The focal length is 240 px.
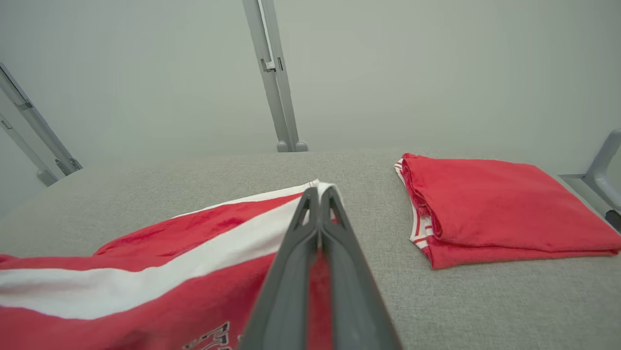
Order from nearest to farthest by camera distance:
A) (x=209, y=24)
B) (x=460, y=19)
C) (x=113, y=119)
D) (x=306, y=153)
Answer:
(x=306, y=153) < (x=460, y=19) < (x=209, y=24) < (x=113, y=119)

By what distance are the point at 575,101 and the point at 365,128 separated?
21.85 inches

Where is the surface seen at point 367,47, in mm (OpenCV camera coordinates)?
(146, -327, 612)

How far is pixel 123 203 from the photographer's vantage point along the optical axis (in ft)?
1.35

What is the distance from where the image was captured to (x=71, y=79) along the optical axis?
31.87 inches

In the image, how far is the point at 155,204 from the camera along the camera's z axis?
398 millimetres

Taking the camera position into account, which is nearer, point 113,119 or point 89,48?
point 89,48

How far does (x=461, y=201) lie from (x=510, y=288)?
0.10 metres

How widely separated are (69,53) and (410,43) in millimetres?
1070

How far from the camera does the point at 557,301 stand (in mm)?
210

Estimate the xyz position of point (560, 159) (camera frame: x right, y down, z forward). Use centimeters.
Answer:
(76.2, -4.6, 70.4)

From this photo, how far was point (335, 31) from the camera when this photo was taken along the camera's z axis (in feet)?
1.97

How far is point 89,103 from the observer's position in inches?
33.87

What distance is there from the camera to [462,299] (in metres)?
0.22

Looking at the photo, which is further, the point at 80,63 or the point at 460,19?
the point at 80,63

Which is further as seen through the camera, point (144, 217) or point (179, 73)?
point (179, 73)

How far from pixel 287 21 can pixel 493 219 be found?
617 millimetres

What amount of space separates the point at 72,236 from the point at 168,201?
0.15 m

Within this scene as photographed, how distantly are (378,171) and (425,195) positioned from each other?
11.6 cm

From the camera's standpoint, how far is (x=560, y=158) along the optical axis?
2.303 feet

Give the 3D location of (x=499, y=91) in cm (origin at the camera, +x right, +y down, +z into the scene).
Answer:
(50.1, -22.1, 62.3)

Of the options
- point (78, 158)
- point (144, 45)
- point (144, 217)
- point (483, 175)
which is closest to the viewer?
point (483, 175)

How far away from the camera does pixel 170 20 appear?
65.2cm
